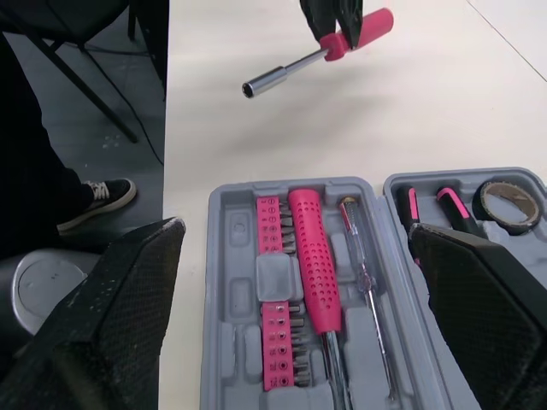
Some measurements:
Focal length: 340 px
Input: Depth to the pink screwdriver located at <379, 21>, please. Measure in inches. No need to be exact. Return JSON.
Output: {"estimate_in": 10}
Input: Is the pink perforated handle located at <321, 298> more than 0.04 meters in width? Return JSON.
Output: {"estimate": false}
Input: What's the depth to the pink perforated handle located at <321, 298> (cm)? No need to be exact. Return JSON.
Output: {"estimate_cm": 20}
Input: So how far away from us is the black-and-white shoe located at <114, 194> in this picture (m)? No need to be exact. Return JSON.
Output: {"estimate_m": 1.06}
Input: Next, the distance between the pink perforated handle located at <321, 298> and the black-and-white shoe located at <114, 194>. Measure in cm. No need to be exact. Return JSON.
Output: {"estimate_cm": 101}
